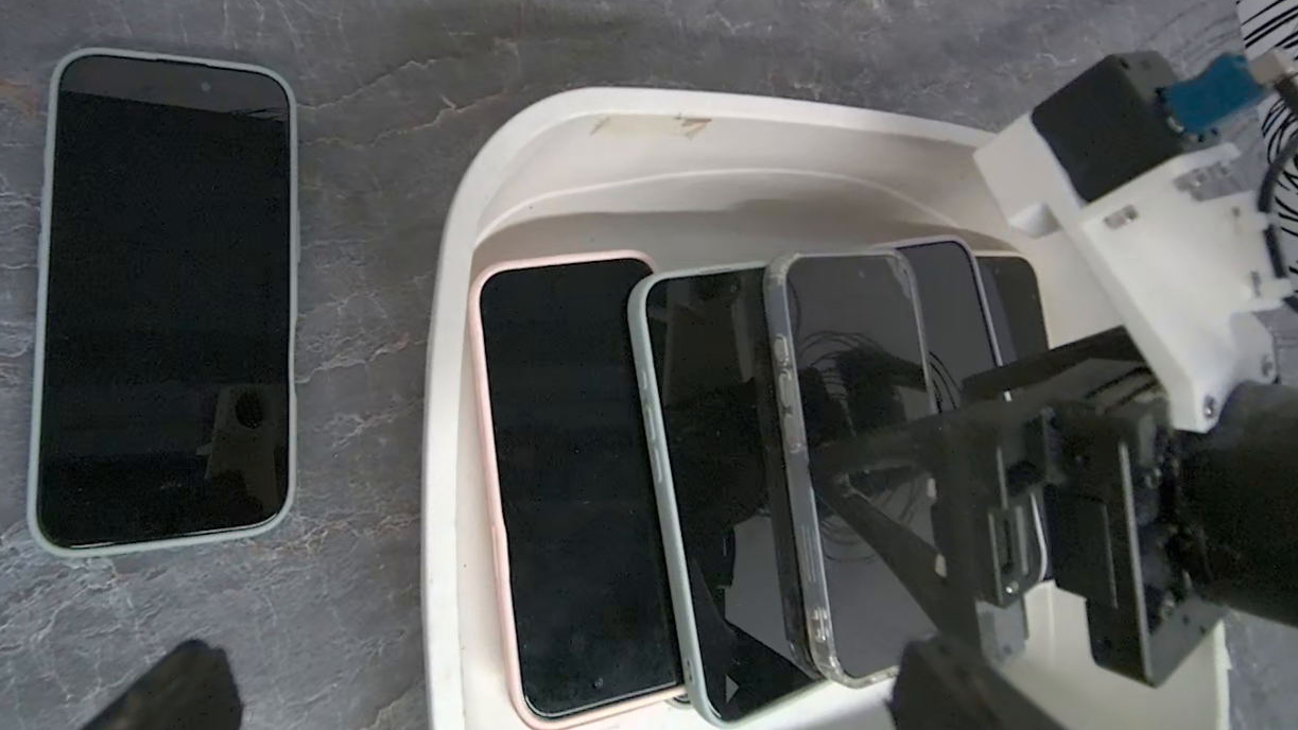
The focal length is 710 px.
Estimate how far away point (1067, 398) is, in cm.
19.4
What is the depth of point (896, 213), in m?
0.368
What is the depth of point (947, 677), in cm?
8.6
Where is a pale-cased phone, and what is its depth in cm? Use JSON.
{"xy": [163, 293], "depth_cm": 23.3}
